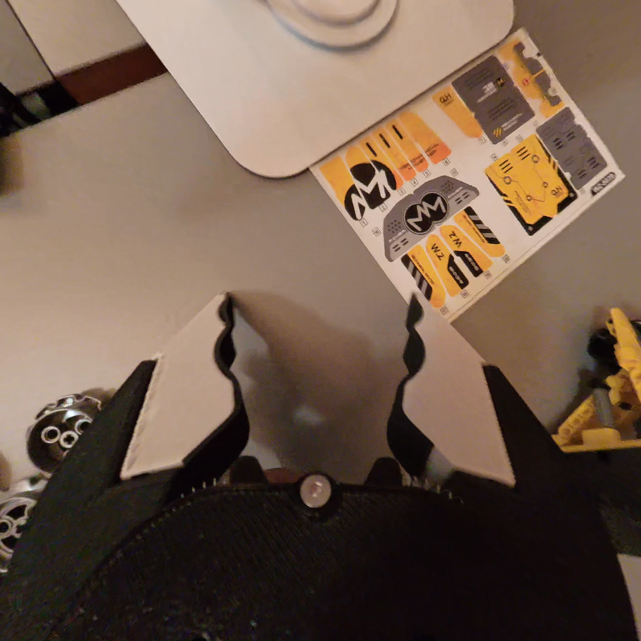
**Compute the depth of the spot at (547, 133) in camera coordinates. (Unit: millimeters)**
188 millimeters.

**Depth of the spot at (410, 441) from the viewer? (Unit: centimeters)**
6.8 centimeters.

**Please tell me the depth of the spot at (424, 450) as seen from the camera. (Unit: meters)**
0.065 meters.

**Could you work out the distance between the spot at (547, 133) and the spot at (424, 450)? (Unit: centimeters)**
24.4 centimeters.

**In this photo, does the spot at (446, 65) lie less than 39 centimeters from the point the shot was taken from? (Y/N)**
Y.

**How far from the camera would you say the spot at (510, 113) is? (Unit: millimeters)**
185 millimeters.

